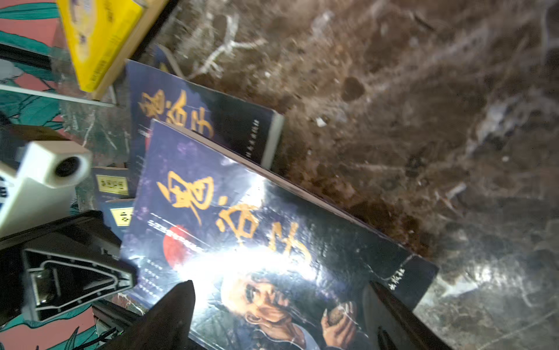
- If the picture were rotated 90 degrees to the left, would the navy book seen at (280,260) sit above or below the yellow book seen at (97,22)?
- Above
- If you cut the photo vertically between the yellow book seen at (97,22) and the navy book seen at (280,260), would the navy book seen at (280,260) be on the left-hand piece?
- No
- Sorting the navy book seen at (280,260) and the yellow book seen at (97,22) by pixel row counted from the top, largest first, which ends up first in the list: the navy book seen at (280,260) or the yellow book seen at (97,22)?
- The navy book
